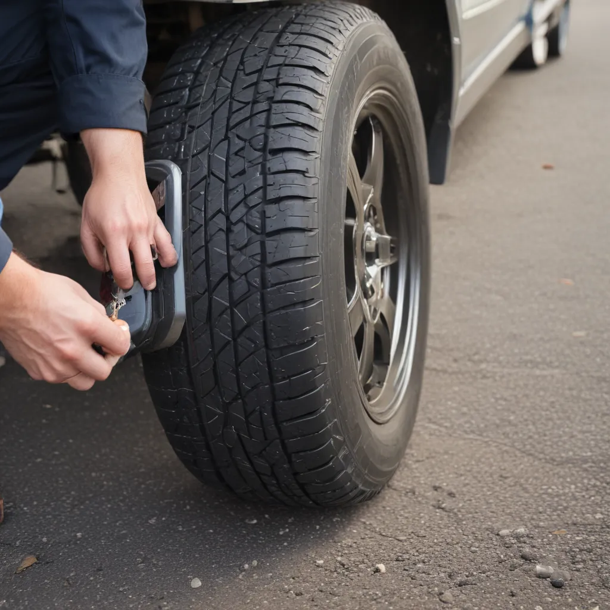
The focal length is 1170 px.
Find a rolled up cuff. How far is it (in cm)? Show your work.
Location: (102, 103)
Endpoints: (59, 103), (143, 102)
Size in the image = √((143 − 59)² + (103 − 102)²) = 84 px
Physical size ≈ 10.9 cm
Depth = focal length × physical size / size in the image = 1170 × 10.9 / 84 = 151.8 cm
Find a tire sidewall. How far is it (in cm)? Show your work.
Location: (337, 139)
Endpoints: (366, 25), (370, 486)
Size in the image = √((370 − 366)² + (486 − 25)²) = 461 px
Physical size ≈ 64.2 cm
Depth = focal length × physical size / size in the image = 1170 × 64.2 / 461 = 162.9 cm
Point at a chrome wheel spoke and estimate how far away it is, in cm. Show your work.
Location: (375, 161)
Endpoints: (376, 120), (376, 201)
Size in the image = 201 − 120 = 81 px
Physical size ≈ 12.9 cm
Depth = focal length × physical size / size in the image = 1170 × 12.9 / 81 = 186.3 cm
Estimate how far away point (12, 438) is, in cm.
197.0
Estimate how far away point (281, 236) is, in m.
1.48
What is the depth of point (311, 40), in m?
1.59
